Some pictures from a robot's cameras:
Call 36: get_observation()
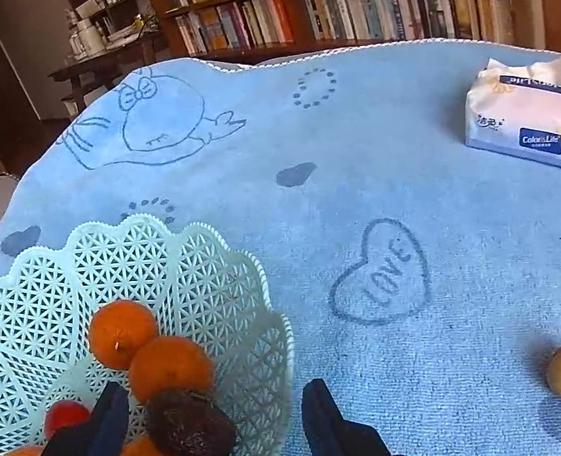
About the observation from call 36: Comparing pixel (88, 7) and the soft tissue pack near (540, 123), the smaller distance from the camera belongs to the soft tissue pack near (540, 123).
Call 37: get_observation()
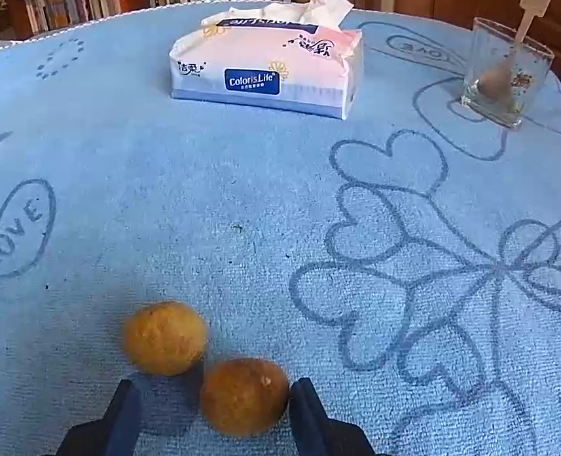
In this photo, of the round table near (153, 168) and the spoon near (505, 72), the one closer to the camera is the round table.
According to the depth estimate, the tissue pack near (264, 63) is 25 centimeters from the camera.
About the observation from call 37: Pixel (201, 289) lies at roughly 16 centimeters from the camera.
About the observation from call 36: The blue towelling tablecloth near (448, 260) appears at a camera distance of 23 centimeters.
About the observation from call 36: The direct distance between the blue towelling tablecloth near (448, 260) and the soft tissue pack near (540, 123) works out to 15 centimeters.
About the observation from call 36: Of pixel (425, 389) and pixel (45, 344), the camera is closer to pixel (425, 389).
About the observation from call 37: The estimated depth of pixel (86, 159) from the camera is 23 centimeters.
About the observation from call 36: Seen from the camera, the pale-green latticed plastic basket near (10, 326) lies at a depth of 21 centimeters.
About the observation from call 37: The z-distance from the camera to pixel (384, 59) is 36 centimeters.
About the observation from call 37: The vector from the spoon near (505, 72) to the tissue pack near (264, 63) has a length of 19 centimeters.
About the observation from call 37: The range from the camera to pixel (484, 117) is 29 centimeters.
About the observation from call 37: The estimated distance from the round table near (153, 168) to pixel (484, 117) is 25 centimeters.
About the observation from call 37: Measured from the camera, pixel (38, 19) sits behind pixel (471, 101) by 121 centimeters.
